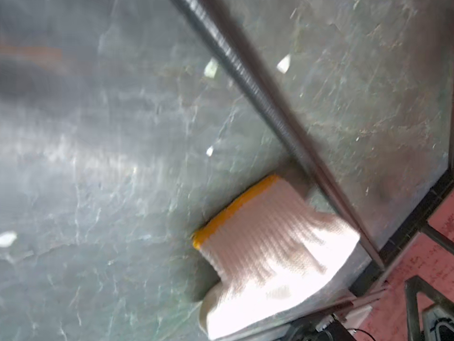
Question: What's the minimum gripper opening that fits around the dirty cream glove @ (275, 247), in centimetres? Return JSON.
Answer: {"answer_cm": 9.9}

Question: Checking: how far is the dirty cream glove @ (275, 247) from my camera right now, in centimetres? Return JSON.
Answer: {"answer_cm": 20.5}

